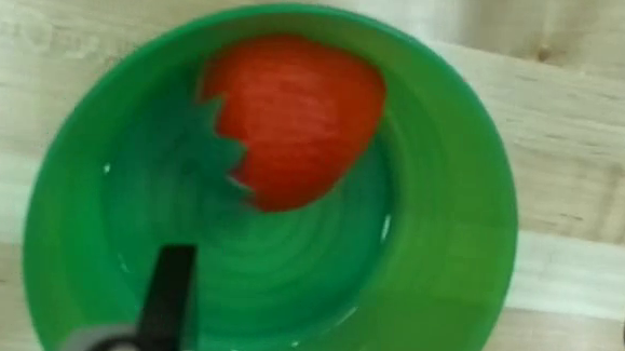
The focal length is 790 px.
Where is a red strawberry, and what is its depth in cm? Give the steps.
Pixel: (299, 90)
Opposite edges: (269, 36), (332, 187)
Apparent span = √((332 − 269)² + (187 − 36)²) = 164 px
Physical span ≈ 4.4 cm
Depth = focal length × physical span / apparent span = 790 × 4.4 / 164 = 21.2 cm
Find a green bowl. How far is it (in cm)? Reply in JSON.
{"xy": [352, 284], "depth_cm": 24.0}
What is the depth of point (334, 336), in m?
0.236
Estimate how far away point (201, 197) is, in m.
0.224
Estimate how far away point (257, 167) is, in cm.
20.7
